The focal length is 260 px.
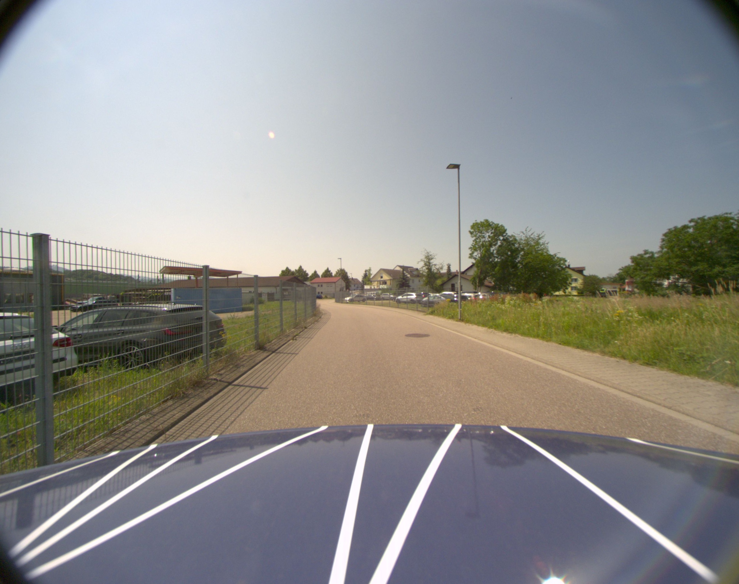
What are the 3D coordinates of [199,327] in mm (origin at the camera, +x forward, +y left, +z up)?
(4673, 3087, -584)

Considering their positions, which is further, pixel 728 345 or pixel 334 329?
pixel 334 329

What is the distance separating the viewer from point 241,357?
638 centimetres

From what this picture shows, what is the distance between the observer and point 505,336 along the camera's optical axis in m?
8.84

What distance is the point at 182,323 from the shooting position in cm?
418

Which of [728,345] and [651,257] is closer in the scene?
[728,345]

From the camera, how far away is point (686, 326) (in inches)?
208

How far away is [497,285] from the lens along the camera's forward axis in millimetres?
52682

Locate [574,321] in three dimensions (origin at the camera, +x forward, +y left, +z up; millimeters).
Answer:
(7074, -5541, -725)

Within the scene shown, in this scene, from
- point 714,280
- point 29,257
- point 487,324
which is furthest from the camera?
point 714,280

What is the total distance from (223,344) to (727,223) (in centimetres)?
5344

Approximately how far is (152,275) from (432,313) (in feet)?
51.4

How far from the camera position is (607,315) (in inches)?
262

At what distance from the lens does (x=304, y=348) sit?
317 inches

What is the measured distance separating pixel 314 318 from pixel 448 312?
8668 mm

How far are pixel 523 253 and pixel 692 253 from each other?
2035cm

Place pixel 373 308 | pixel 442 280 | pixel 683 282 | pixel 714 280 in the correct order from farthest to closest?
pixel 442 280, pixel 683 282, pixel 714 280, pixel 373 308

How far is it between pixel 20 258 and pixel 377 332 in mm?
9602

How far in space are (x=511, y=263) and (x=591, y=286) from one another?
43.9m

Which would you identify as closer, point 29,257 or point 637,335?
point 29,257

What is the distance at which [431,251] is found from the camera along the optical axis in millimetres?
60600

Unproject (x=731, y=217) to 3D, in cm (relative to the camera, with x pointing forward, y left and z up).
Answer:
(3433, -4772, 1023)

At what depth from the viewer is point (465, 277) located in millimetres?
61713
